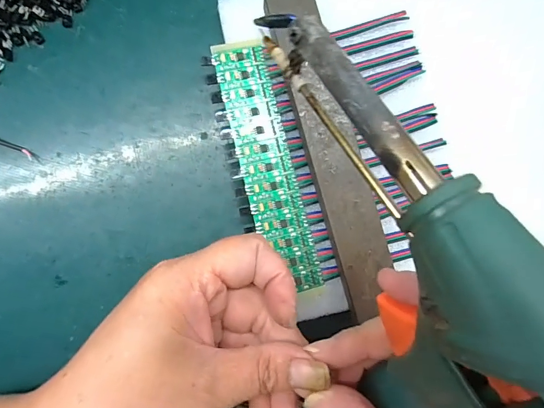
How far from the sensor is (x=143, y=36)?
0.250m

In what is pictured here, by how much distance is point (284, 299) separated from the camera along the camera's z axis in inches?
6.63

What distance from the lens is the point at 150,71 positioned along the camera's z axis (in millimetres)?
248

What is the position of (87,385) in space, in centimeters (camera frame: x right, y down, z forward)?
(-6.9, 6.8, 13.9)

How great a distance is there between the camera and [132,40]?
0.818 feet

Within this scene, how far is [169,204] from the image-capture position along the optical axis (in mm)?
243

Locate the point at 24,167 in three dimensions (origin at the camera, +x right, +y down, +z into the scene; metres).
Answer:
(-0.162, -0.024, 0.241)

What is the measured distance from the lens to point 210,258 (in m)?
0.164

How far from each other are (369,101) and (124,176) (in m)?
0.174

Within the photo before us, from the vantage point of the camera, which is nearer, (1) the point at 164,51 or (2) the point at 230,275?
(2) the point at 230,275

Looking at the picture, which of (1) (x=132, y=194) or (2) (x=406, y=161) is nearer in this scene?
(2) (x=406, y=161)

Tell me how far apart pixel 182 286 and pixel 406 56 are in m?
0.198

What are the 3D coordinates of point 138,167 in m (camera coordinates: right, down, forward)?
(-0.088, -0.024, 0.243)

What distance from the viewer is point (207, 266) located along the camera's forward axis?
0.530 feet

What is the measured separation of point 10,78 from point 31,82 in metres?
0.014

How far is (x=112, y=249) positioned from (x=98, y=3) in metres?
0.166

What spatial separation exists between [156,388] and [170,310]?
28 mm

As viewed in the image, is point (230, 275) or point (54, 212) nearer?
point (230, 275)

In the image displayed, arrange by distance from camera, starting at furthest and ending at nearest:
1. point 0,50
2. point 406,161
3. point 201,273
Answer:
point 0,50, point 201,273, point 406,161

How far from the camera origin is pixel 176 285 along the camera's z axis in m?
0.154

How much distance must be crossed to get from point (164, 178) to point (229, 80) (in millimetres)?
76

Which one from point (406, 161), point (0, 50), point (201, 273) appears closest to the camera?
point (406, 161)

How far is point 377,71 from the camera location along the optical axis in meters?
0.240
